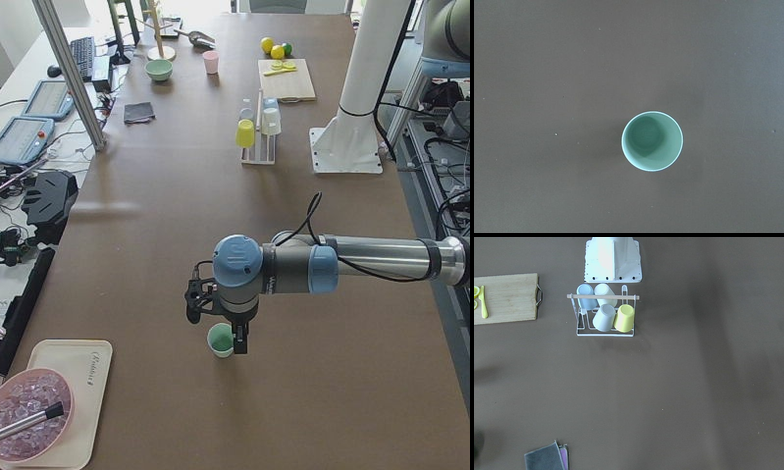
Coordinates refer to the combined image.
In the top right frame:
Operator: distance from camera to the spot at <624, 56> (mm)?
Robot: 356mm
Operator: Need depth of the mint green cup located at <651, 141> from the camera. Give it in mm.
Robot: 361mm
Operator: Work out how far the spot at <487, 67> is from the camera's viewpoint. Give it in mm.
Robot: 347mm
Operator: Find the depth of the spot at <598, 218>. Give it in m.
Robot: 0.362m
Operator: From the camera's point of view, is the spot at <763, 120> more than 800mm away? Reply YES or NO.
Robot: NO
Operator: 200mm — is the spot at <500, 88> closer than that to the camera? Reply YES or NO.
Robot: NO
